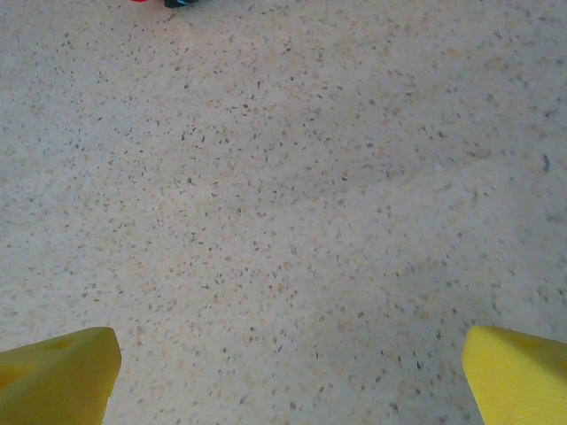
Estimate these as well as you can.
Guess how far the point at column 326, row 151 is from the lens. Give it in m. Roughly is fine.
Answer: 0.19 m
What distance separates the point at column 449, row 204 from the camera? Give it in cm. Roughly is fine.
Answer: 17 cm
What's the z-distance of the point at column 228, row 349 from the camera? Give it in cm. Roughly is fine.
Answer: 19 cm
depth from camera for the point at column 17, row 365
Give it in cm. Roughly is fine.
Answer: 7 cm
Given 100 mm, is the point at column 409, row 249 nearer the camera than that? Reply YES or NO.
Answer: NO
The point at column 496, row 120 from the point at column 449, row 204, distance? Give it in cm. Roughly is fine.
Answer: 5 cm
